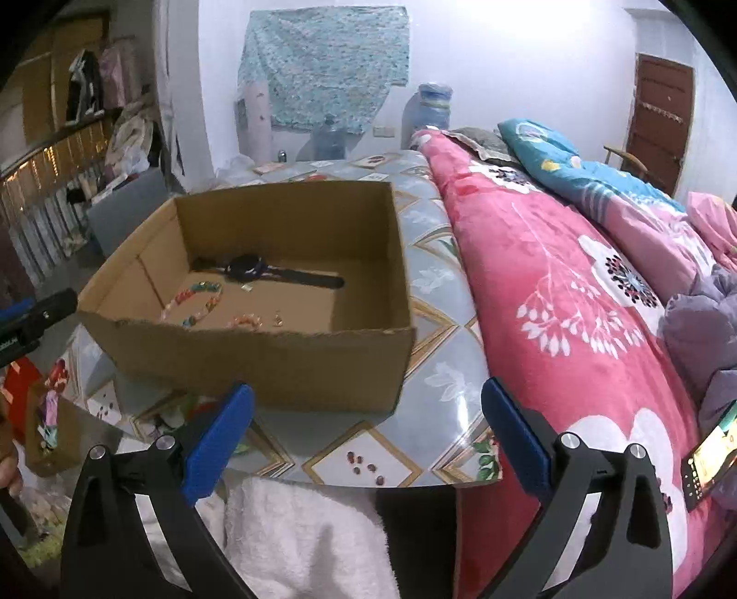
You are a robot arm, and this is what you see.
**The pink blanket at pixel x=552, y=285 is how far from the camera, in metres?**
Estimated at 0.294 metres.

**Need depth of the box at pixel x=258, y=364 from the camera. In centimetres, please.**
17.0 centimetres.

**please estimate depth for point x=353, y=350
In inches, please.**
Looks like 6.2 inches.

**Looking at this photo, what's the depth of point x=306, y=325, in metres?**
The camera is 0.293 metres from point x=306, y=325.

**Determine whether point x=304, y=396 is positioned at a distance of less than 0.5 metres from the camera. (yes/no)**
yes

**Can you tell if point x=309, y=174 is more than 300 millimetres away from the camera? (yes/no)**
yes

